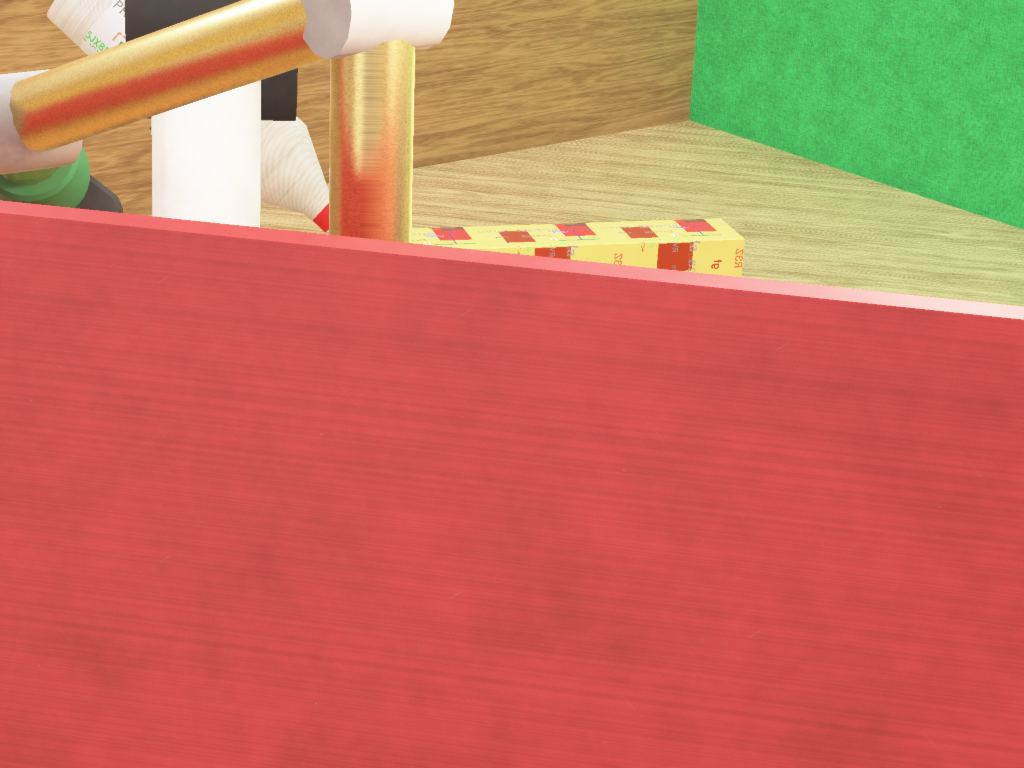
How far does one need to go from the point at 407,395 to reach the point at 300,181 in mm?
894

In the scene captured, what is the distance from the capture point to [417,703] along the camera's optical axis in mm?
1235

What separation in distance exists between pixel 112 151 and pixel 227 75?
12.771 feet

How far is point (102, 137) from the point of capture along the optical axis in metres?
5.04

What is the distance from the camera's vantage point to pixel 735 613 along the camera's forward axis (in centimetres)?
118.2

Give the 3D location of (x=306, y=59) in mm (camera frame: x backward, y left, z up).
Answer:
(-1234, 111, 175)

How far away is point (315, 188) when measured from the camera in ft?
6.71

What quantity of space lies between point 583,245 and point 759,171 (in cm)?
406.7

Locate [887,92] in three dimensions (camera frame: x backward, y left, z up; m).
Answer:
(-5.646, -0.928, 0.721)

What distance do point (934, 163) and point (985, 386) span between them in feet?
14.97

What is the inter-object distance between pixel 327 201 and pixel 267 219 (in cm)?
317.0

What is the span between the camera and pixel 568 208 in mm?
5385

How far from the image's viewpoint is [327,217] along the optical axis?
2.05 meters

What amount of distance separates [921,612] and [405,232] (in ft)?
1.13

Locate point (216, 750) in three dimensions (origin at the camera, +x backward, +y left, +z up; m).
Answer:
(-1.269, 0.164, -0.204)

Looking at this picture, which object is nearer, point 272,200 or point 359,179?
point 359,179

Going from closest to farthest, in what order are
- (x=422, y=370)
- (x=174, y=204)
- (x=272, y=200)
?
(x=422, y=370) → (x=174, y=204) → (x=272, y=200)

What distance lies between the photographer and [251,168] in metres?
1.76

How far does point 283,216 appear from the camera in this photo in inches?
205.44

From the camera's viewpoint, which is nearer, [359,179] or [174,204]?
[359,179]

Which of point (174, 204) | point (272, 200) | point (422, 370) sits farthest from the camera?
point (272, 200)

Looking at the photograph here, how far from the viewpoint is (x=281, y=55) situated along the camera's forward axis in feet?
4.05
